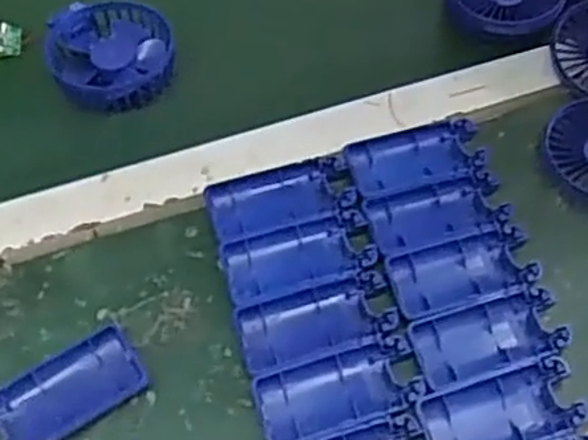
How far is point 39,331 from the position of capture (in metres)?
0.51

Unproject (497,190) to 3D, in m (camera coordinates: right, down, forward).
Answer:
(0.137, -0.020, 0.553)

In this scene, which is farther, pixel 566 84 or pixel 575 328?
pixel 566 84

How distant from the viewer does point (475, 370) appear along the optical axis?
1.583 feet

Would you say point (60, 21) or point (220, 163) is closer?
point (220, 163)

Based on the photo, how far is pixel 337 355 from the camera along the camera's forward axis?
19.39 inches

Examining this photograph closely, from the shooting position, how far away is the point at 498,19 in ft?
2.02

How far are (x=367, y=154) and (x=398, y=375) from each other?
0.518 feet

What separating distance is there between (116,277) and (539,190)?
285mm

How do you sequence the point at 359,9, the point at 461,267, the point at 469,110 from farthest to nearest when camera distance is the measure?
the point at 359,9 > the point at 469,110 > the point at 461,267

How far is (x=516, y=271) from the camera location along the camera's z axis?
1.696ft

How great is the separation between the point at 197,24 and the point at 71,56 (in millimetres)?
160

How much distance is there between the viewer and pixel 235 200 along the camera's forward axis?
552 mm

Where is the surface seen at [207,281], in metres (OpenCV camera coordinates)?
(-0.053, 0.038, 0.528)

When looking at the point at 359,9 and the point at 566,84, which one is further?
the point at 359,9

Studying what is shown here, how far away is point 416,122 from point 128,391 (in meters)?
0.26

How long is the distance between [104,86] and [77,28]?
0.187 ft

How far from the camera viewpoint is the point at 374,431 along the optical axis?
0.47m

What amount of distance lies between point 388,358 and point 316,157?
0.15m

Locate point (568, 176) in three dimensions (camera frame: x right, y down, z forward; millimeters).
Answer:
(188, -29, 557)

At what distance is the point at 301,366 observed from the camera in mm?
493

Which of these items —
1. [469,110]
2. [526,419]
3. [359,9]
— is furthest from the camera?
[359,9]

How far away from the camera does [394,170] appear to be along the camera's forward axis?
0.56 m
